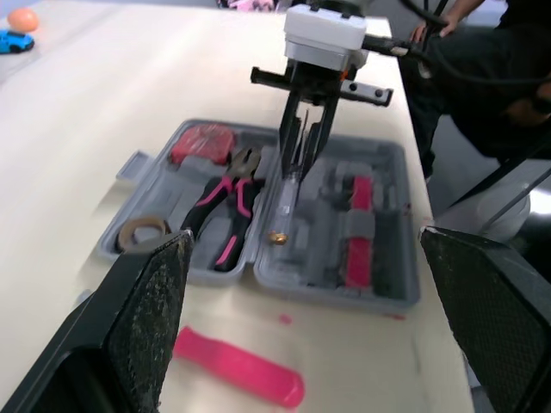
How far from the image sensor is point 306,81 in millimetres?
237

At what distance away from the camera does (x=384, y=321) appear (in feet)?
0.73

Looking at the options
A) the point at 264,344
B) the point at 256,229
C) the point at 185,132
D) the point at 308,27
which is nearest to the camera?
the point at 308,27

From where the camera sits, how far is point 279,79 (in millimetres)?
256

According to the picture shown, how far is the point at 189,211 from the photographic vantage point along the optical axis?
0.917 feet

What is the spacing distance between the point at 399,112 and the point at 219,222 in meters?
0.26

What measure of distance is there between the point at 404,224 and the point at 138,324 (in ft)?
0.79

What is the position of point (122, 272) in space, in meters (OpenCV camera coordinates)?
(-0.031, 0.013, 0.068)

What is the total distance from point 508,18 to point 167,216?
3.360 feet

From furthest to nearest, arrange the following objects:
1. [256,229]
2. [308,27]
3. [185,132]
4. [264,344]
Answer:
[185,132]
[256,229]
[264,344]
[308,27]

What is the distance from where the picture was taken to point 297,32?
0.603 ft

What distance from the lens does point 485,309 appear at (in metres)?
0.07

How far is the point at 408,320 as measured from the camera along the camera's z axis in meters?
0.22

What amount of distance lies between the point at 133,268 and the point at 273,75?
22.3 cm

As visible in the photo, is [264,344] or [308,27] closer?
[308,27]

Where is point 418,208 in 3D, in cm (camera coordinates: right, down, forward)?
(12.0, -0.1, 28.6)

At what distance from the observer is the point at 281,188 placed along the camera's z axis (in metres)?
0.28

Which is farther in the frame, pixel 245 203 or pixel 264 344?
pixel 245 203

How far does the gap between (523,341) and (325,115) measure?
215 mm

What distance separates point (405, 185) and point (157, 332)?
0.27m

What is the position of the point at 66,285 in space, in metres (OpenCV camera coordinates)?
(-0.154, 0.055, 0.245)

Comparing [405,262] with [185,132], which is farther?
[185,132]

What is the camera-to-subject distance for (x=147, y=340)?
0.221 feet
